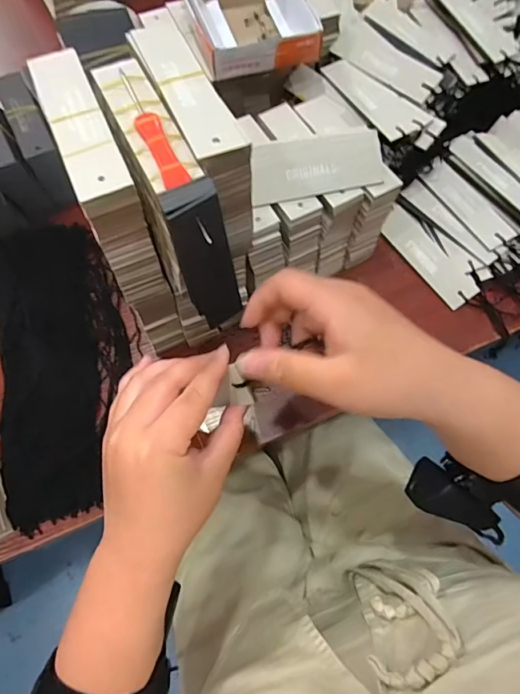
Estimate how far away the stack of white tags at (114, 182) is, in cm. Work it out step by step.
Edges: (50, 53), (168, 348)
Real size ≈ 25.8 cm
Apparent size = √((168 - 50)² + (348 - 53)²) = 318 px
Focal length ≈ 450 px
Depth = focal length × real size / apparent size = 450 × 25.8 / 318 = 36.5 cm
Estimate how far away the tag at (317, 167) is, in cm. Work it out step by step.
Edges: (251, 176), (381, 153)
Real size ≈ 11.1 cm
Apparent size = √((381 - 251)² + (176 - 153)²) = 132 px
Depth = focal length × real size / apparent size = 450 × 11.1 / 132 = 37.8 cm
